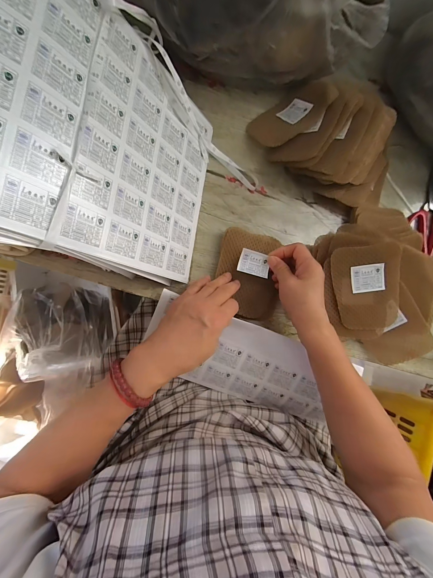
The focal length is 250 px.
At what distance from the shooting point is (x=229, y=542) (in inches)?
6.60

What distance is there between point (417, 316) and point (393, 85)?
1.345 ft

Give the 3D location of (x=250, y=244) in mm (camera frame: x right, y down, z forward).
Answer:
(51, -67, 383)

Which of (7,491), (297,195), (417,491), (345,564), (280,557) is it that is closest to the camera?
(280,557)

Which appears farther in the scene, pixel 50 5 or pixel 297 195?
pixel 297 195

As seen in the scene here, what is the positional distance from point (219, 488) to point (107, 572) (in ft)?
0.28

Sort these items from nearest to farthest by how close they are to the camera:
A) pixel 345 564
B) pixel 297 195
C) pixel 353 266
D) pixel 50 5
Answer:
pixel 345 564
pixel 50 5
pixel 353 266
pixel 297 195

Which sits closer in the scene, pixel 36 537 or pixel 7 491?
pixel 36 537

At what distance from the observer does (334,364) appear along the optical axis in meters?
0.32

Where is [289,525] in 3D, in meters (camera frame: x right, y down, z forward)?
(0.054, 0.175, 0.188)

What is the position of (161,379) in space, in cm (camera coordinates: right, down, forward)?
(-5.9, 9.8, 27.4)

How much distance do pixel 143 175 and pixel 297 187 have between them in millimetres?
259

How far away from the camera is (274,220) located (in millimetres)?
416

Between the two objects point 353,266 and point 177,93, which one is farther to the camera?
point 353,266

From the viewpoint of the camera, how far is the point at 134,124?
28.8cm

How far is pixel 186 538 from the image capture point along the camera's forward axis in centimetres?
17.2

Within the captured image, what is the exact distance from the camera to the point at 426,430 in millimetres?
606

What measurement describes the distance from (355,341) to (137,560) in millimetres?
388

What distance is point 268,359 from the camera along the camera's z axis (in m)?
0.37

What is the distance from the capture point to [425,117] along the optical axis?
42.1 centimetres

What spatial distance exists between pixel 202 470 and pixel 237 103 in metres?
0.52

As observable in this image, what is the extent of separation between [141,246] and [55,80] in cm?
16.2

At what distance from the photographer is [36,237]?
214mm
